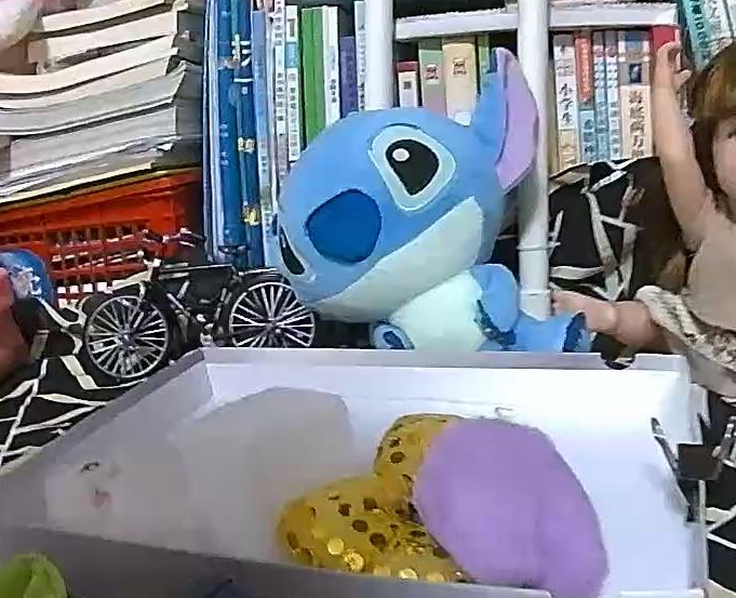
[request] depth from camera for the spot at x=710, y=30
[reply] approximately 536 mm
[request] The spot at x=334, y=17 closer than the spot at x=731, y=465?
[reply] no
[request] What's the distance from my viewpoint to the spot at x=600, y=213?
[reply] approximately 539 mm
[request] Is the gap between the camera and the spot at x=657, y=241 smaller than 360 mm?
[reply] no
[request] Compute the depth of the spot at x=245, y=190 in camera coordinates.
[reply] approximately 609 mm
